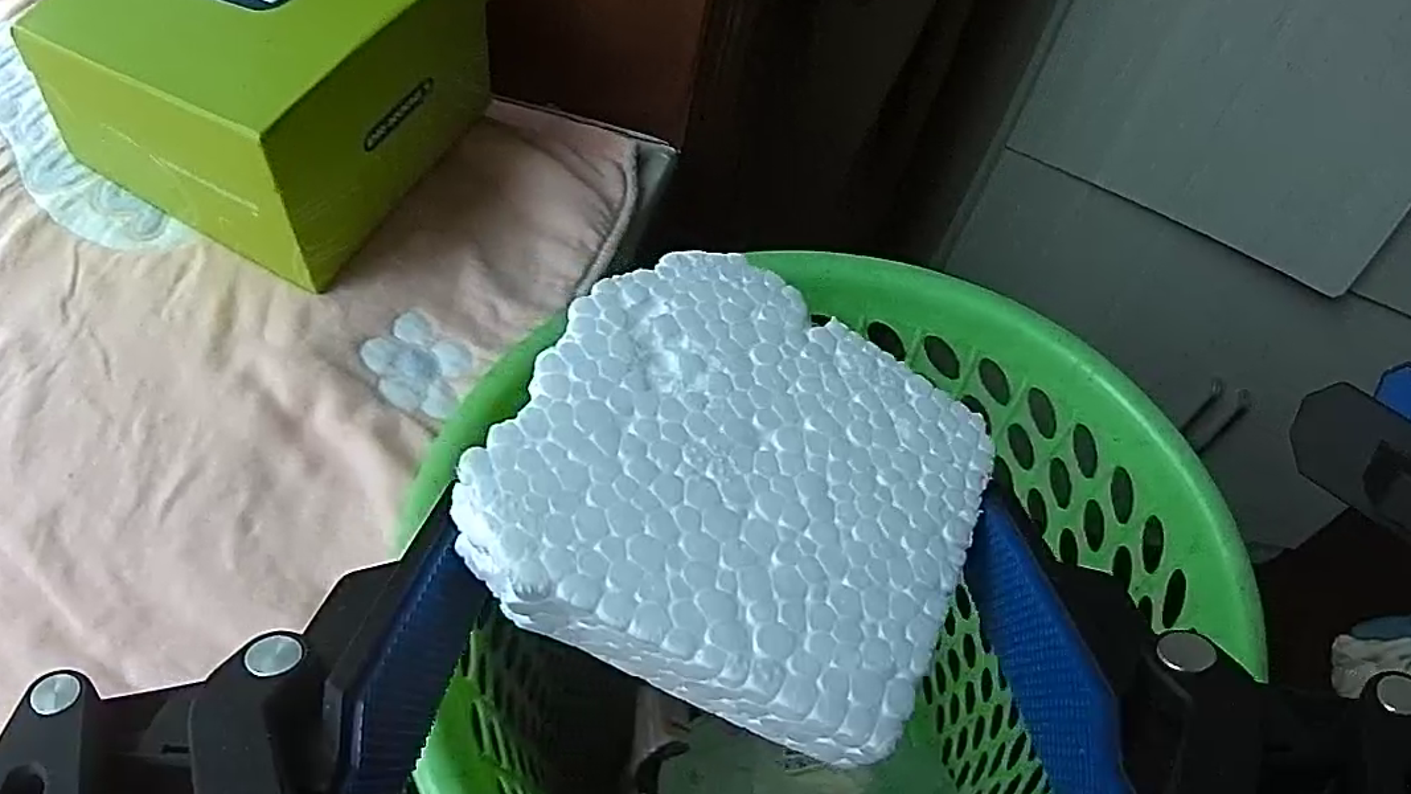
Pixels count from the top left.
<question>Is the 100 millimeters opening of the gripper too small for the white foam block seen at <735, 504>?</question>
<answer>no</answer>
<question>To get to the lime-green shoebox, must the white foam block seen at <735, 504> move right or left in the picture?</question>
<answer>left</answer>
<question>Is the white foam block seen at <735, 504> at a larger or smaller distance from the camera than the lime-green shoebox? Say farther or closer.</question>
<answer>closer</answer>
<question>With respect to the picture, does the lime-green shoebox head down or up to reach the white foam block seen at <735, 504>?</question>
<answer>down</answer>
